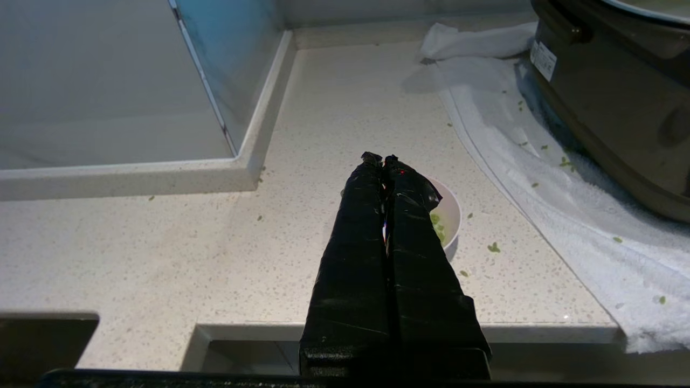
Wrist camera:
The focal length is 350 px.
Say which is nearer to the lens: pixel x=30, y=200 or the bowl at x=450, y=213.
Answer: The bowl at x=450, y=213.
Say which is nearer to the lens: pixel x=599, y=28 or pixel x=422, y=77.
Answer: Pixel x=599, y=28.
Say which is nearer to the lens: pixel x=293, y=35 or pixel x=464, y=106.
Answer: Pixel x=464, y=106.
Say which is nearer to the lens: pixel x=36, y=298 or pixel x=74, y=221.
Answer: Pixel x=36, y=298.
